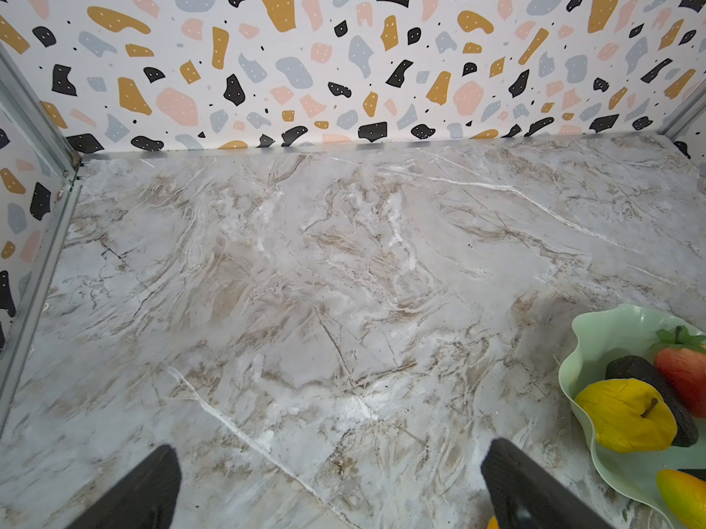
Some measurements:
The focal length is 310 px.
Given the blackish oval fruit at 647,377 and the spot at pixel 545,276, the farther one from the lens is the spot at pixel 545,276.
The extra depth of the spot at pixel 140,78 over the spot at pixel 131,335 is 104 millimetres.
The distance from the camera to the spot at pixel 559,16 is 529 millimetres.
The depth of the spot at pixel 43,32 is 386 millimetres.
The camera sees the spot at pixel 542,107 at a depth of 652 millimetres.
